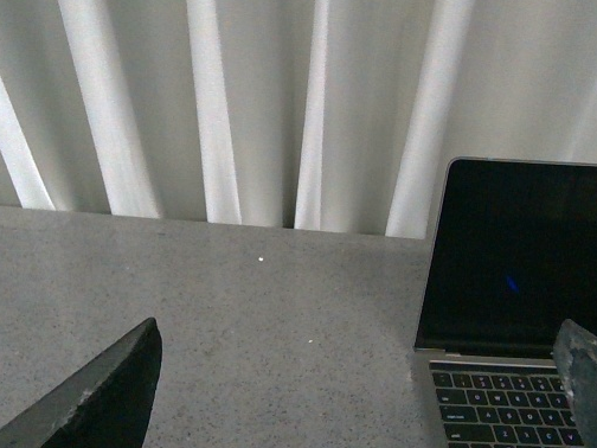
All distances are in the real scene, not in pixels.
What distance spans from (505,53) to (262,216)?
0.366 meters

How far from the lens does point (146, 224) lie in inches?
26.63

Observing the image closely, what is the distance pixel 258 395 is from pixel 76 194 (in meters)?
0.486

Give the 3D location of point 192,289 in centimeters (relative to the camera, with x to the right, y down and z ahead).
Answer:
(-12.3, 7.7, 55.2)

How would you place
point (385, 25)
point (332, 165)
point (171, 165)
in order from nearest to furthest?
point (385, 25) → point (332, 165) → point (171, 165)

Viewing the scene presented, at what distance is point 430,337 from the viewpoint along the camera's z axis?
1.513 ft

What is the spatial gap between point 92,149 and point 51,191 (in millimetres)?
94

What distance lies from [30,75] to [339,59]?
40.8 centimetres

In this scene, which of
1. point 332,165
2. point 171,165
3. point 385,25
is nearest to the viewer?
point 385,25

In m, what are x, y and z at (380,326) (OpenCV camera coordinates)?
(0.089, 0.110, 0.504)

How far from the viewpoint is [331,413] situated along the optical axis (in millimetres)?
405

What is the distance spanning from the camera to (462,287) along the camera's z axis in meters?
0.429

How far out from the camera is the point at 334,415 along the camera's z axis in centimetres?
40.4

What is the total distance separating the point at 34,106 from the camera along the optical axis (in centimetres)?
64.7

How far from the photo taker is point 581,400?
3.49 inches

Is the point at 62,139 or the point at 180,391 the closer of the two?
the point at 180,391

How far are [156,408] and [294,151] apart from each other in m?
0.369

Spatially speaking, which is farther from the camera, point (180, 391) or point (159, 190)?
point (159, 190)

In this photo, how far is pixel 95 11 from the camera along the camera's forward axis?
0.541 metres

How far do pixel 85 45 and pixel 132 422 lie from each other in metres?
0.578

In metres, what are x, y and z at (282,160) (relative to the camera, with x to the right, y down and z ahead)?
(-0.021, -0.084, 0.636)

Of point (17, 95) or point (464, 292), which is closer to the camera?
point (464, 292)

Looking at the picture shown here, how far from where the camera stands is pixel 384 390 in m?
0.429
